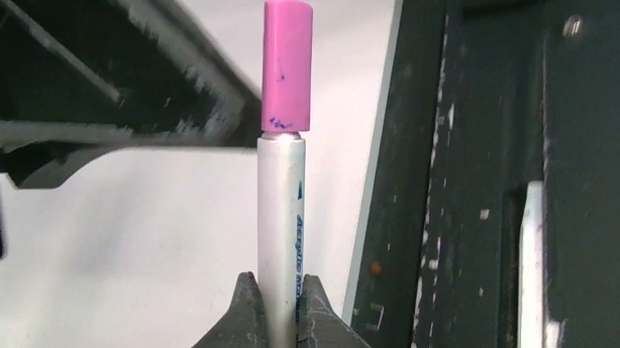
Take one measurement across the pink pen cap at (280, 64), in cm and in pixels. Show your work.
Real span ≈ 1.2 cm
Edge pixels: (263, 64), (310, 65)
Span in pixels = √((310 − 263)² + (65 − 64)²) = 47 px
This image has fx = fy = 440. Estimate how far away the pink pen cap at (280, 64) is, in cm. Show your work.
Depth = focal length × real span ÷ span in pixels = 440 × 1.2 ÷ 47 = 11.2 cm
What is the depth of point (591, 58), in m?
0.244
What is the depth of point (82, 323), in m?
0.327
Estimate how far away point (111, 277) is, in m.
0.336
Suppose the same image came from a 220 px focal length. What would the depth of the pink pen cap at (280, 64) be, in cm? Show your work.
Depth = focal length × real span ÷ span in pixels = 220 × 1.2 ÷ 47 = 5.6 cm
